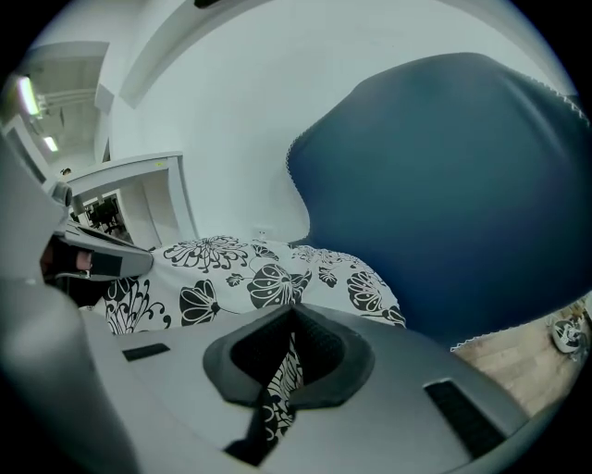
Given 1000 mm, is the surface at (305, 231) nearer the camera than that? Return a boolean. true
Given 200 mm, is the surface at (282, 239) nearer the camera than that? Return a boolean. false
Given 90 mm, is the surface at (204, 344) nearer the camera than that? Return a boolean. true
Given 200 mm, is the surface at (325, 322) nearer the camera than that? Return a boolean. true
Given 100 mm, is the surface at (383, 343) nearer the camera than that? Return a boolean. true
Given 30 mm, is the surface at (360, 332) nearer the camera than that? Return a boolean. false
